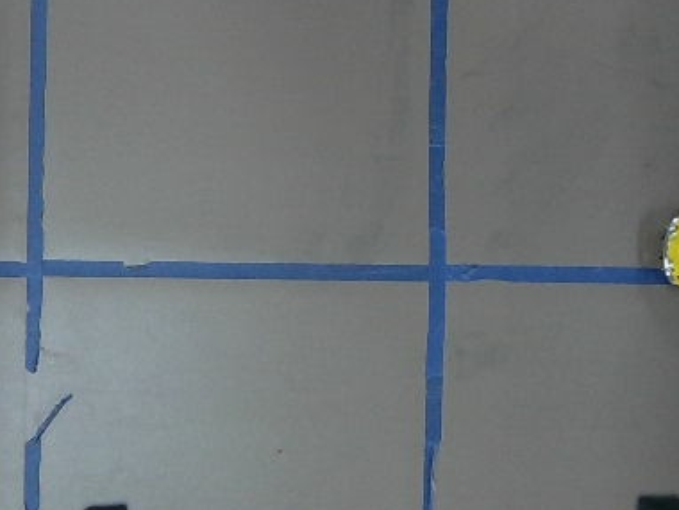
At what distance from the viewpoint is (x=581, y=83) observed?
49.6 cm

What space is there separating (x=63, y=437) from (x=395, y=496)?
0.208 m

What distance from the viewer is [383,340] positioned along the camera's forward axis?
508 millimetres

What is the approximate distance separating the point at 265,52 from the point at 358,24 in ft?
0.194

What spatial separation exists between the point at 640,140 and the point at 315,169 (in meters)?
0.197

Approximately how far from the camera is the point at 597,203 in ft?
1.643

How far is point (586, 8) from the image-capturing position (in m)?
0.493

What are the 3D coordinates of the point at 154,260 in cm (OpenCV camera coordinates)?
(-11.4, 0.3, 50.7)

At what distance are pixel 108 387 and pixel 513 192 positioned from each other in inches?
10.86

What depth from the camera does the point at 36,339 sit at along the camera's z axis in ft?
1.677

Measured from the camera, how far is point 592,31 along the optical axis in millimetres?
494

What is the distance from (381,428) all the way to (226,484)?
0.102 m

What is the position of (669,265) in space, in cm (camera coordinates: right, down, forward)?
(19.4, 0.6, 49.1)

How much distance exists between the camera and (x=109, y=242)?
50.6 centimetres

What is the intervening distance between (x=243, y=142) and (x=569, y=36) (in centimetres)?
20.7

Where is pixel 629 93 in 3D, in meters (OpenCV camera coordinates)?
(0.175, -0.097, 0.496)

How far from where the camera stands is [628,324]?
50.5 cm

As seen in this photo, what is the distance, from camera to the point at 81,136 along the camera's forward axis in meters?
0.502
